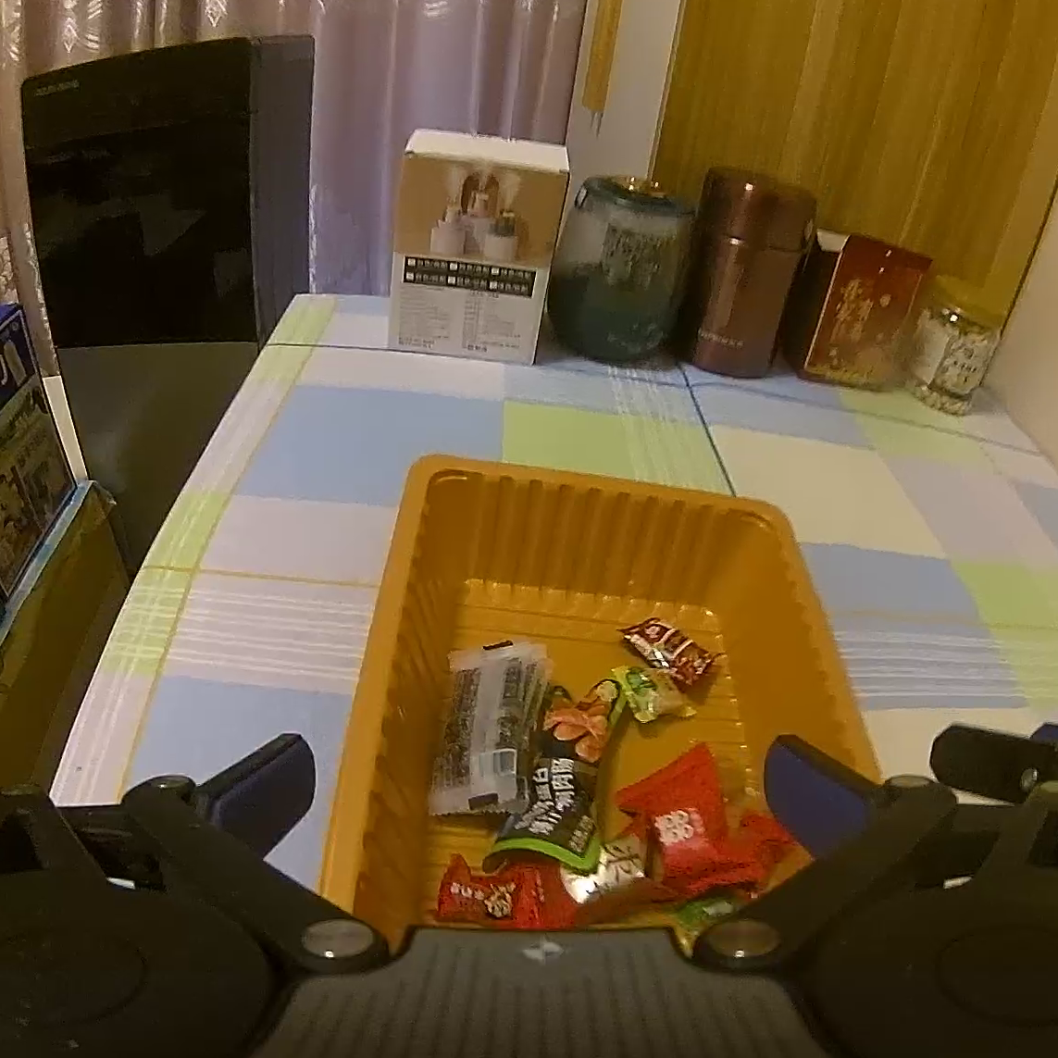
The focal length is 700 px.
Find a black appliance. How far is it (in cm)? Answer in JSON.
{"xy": [143, 201], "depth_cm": 61.0}
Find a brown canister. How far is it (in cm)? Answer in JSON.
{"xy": [750, 270], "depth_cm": 57.6}
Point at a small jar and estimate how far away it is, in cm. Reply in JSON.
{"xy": [953, 344], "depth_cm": 63.0}
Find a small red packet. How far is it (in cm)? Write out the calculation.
Position in the image: (671, 647)
Edge pixels: (634, 625), (703, 677)
Size in pixels = sqrt((703 - 634)^2 + (677 - 625)^2) = 86 px
Real size ≈ 4.7 cm
Depth = focal length * real size / size in pixels = 700 * 4.7 / 86 = 38.3 cm
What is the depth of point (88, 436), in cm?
81.5
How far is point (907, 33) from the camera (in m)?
0.47
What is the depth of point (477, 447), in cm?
49.5
